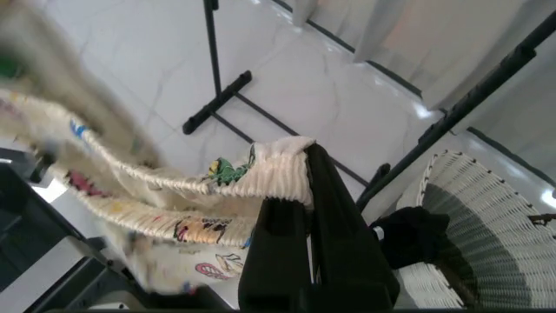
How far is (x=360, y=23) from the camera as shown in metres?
1.33

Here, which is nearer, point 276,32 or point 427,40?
point 427,40

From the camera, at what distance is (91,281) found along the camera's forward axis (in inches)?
18.14

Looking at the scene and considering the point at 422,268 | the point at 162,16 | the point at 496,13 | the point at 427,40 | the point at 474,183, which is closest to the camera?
the point at 422,268

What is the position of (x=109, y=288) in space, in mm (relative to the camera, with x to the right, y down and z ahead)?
(-278, 219, 465)

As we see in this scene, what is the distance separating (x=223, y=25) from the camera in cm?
144.1

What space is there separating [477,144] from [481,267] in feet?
2.17

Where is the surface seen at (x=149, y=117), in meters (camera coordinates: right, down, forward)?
(-0.522, -0.163, 1.158)

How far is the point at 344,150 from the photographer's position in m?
1.19

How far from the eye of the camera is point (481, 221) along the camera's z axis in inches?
29.72

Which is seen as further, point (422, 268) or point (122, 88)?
point (122, 88)

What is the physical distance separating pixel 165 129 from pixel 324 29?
0.95 meters

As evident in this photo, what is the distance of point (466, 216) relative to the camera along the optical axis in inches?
30.96

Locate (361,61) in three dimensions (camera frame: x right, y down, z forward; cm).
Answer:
(42.7, -47.9, 140.1)

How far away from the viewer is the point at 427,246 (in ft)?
1.76

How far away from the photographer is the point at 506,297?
73.6 centimetres

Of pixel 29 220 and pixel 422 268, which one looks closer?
pixel 29 220

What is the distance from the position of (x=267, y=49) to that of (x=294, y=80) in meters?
0.23

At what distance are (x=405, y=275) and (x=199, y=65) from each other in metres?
1.17

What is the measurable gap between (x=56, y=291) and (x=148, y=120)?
0.82m

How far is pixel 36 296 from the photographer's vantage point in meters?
0.42

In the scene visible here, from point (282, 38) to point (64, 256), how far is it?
1312mm

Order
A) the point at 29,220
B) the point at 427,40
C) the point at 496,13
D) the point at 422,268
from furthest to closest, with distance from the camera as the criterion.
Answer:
1. the point at 427,40
2. the point at 496,13
3. the point at 422,268
4. the point at 29,220
